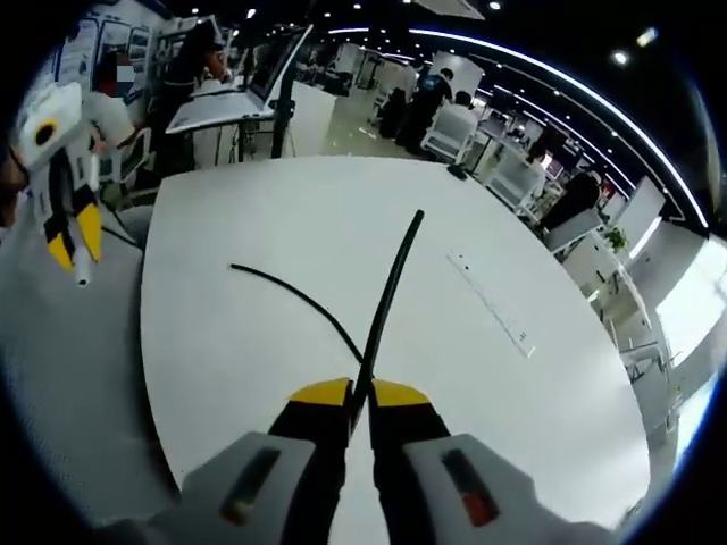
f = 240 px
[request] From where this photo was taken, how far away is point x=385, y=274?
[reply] 16.4 in
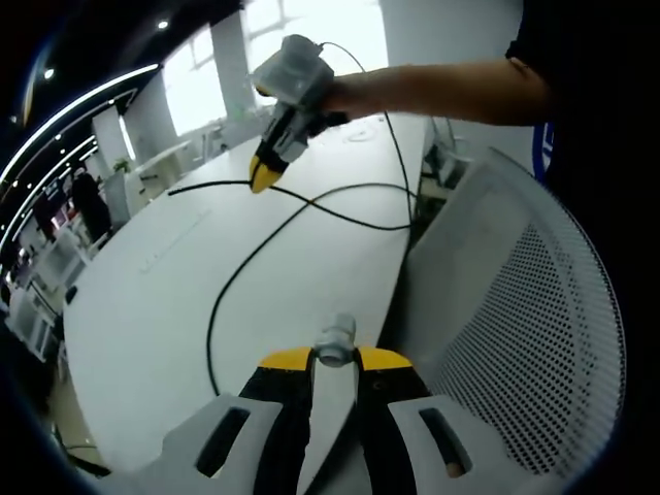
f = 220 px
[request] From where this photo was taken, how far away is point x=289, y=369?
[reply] 3.1 in
